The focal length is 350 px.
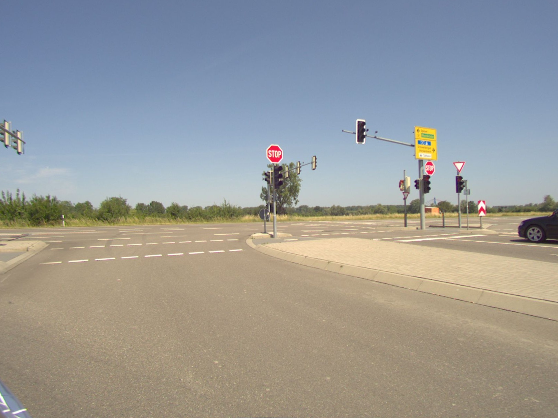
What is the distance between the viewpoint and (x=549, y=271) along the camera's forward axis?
19.8ft

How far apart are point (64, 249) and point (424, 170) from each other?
19.6 metres

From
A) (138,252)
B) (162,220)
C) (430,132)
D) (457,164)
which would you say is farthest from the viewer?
(162,220)

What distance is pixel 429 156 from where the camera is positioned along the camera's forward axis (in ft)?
73.5

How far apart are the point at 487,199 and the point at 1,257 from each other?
20777mm

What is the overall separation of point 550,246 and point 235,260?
9.33m

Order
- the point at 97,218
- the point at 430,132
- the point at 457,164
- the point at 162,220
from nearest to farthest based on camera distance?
the point at 430,132 < the point at 457,164 < the point at 97,218 < the point at 162,220

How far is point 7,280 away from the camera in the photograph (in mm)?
7204

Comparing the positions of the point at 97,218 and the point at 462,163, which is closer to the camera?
the point at 462,163

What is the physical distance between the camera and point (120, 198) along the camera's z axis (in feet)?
122

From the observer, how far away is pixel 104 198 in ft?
122

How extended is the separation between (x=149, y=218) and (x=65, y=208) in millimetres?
8232

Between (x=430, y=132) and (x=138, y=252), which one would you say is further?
(x=430, y=132)

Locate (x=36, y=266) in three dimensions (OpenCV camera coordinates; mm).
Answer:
(-6448, 1493, 9039)

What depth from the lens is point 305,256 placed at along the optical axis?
357 inches

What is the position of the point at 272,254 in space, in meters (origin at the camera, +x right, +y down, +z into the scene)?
(-0.21, 1.34, 10.54)

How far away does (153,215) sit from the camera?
127ft

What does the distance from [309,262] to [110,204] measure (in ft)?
111

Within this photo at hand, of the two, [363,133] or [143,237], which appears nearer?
[143,237]

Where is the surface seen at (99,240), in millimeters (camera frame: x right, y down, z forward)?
(-8859, 1528, 16891)

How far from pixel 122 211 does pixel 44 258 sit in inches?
1148

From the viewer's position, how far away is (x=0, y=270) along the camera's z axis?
27.9 ft

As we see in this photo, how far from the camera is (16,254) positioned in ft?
38.9
